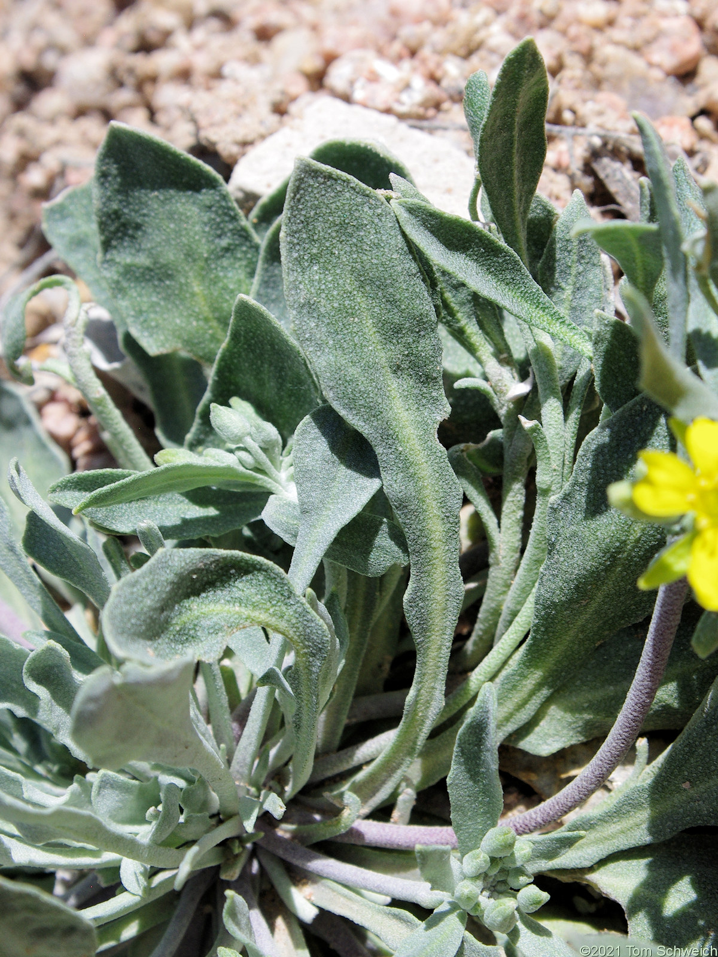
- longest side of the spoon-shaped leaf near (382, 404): 0.069 m
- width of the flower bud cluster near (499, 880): 0.010 m
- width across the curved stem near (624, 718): 0.003 m
